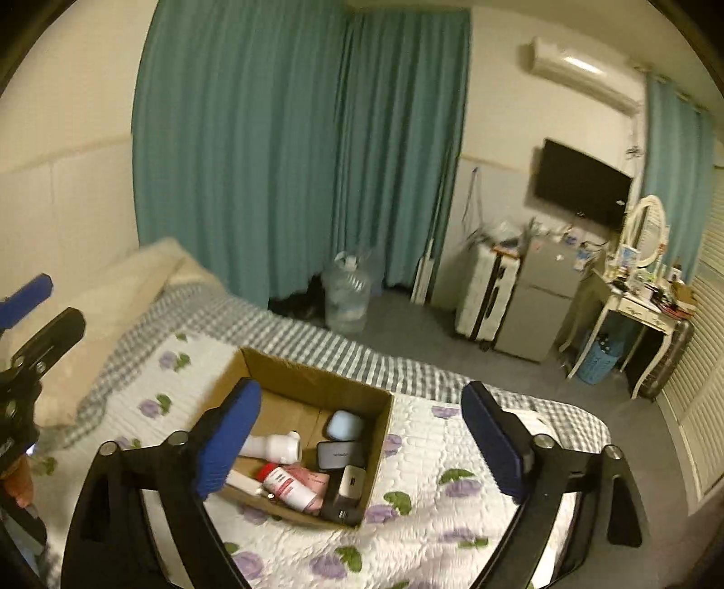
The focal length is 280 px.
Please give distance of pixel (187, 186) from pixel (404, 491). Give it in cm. That's roughly 130 centimeters.
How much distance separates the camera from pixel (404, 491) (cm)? Pixel (404, 491) sits about 32 centimeters away.
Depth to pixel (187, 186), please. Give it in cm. Approximately 97 centimeters.
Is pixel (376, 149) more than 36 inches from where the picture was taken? Yes
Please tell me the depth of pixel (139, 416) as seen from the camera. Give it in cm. About 33 centimeters from the camera.
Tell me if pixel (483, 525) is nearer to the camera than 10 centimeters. No
